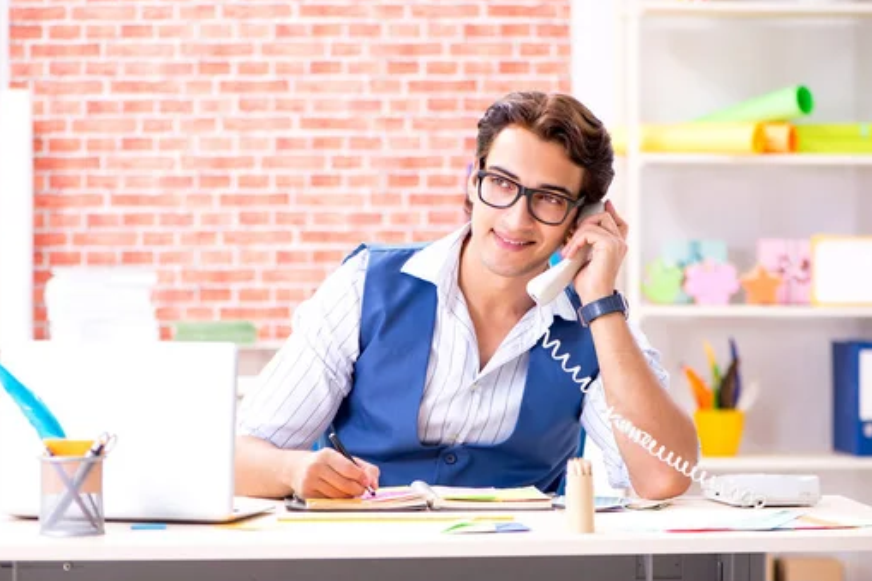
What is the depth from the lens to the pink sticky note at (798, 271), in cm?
432.4
